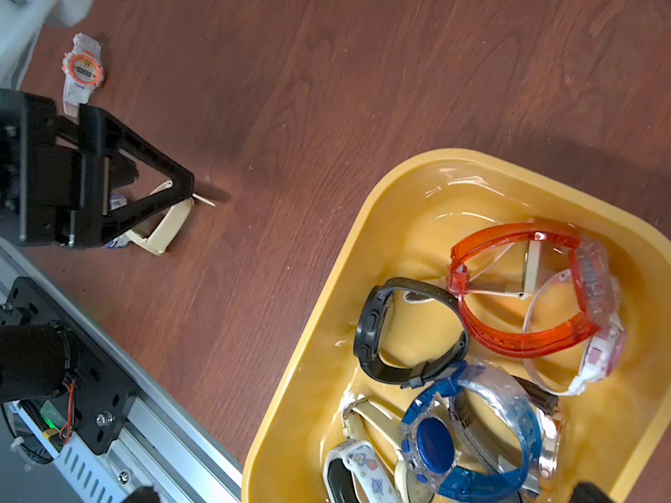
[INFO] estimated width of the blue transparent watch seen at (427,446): 77 mm
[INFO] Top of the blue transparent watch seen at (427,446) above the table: 46 mm
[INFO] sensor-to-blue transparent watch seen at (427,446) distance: 238 mm
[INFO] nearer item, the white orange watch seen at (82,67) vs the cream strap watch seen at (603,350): The cream strap watch
